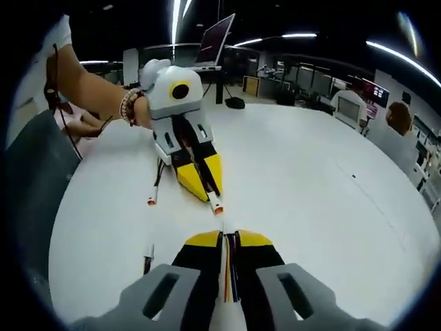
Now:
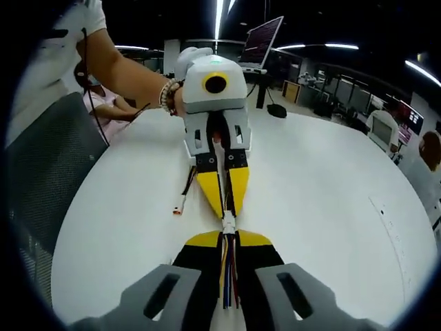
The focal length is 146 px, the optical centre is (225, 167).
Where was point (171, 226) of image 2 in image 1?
[149, 215]
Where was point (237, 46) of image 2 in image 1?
[193, 48]
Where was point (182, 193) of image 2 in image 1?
[154, 185]
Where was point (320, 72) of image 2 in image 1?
[278, 63]
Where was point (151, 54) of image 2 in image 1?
[111, 66]
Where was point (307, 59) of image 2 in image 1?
[265, 52]
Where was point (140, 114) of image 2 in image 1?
[107, 125]
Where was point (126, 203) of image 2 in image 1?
[106, 204]
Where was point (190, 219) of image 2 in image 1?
[165, 206]
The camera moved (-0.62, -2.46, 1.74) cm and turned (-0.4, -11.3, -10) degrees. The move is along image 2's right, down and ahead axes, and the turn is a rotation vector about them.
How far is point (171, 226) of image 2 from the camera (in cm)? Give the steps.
Same point in image 1: (149, 215)
Lens distortion: too large to triangulate
Depth ~ 14.8 cm
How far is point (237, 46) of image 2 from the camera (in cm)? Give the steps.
Same point in image 1: (193, 48)
Lens distortion: too large to triangulate
Depth ~ 387.9 cm
